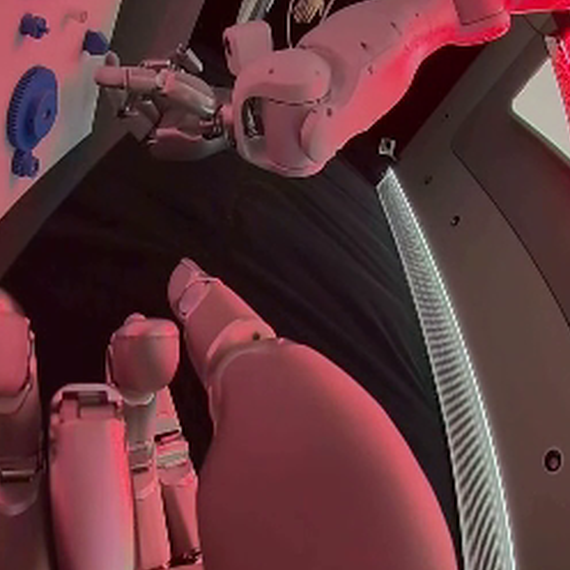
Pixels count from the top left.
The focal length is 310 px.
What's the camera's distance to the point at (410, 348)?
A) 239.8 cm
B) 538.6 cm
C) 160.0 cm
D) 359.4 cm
C

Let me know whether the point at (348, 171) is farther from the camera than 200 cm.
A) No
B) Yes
B

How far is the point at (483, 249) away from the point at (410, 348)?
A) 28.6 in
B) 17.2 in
A

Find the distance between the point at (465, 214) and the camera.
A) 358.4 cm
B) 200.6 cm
B

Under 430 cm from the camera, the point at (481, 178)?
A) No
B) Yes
B

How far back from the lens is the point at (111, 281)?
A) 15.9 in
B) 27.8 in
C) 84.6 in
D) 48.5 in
B

